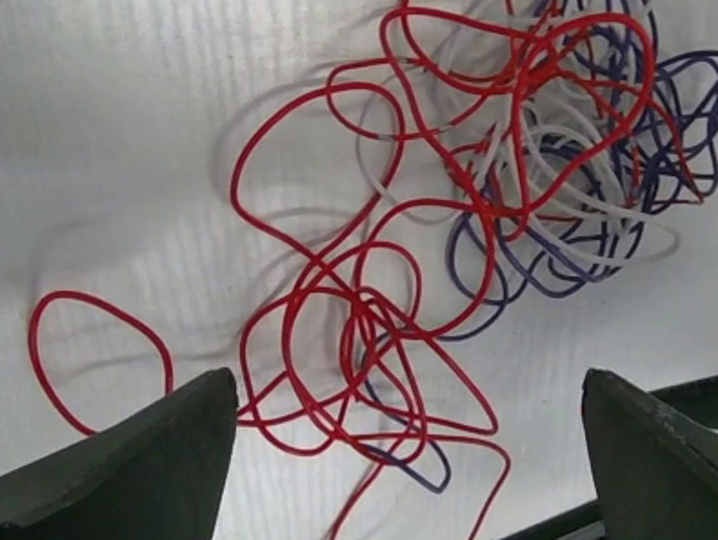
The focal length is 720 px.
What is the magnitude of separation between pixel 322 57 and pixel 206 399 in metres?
0.096

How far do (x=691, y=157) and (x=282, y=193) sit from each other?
159 millimetres

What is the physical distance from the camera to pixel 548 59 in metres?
0.200

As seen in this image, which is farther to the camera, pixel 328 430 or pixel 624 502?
pixel 328 430

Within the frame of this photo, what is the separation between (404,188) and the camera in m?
0.209

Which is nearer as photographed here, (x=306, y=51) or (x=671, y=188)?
(x=306, y=51)

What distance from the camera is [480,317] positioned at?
240 mm

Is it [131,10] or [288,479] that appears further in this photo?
[288,479]

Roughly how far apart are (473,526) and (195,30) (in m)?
0.209

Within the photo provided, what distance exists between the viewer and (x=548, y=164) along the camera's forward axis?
0.223 meters

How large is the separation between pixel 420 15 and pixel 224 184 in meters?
0.069

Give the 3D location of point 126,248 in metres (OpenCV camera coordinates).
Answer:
(-0.057, -0.005, 0.181)

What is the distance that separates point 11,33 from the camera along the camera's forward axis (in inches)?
6.12

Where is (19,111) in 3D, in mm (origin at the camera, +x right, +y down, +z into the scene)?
(-73, -34, 161)

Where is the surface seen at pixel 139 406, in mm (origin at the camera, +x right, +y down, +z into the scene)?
(-59, 37, 197)

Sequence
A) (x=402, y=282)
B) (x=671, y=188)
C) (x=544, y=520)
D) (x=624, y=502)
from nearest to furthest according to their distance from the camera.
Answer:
(x=624, y=502)
(x=402, y=282)
(x=671, y=188)
(x=544, y=520)

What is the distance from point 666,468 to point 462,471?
0.173m

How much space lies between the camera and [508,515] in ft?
0.937

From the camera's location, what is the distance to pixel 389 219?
20.6 centimetres

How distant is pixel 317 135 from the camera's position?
0.192 meters

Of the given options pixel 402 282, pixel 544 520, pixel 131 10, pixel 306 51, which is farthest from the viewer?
pixel 544 520

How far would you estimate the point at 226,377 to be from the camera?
147 millimetres

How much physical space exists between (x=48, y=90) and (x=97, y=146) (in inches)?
0.61
